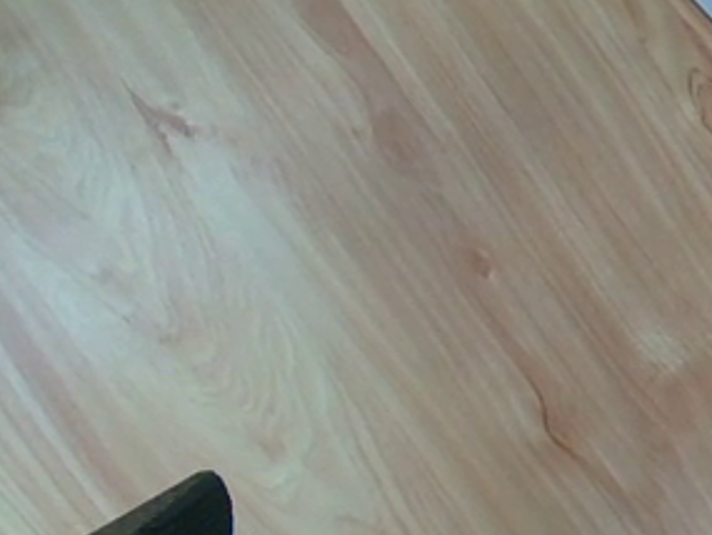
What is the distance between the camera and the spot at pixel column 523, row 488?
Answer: About 30.9 cm
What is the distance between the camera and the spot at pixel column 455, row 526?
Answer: About 30.8 cm
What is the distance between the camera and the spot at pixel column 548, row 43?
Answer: About 32.8 cm
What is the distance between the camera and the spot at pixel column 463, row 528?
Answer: About 30.8 cm
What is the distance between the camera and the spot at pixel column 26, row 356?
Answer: About 32.4 cm
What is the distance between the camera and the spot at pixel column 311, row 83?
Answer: About 33.1 cm
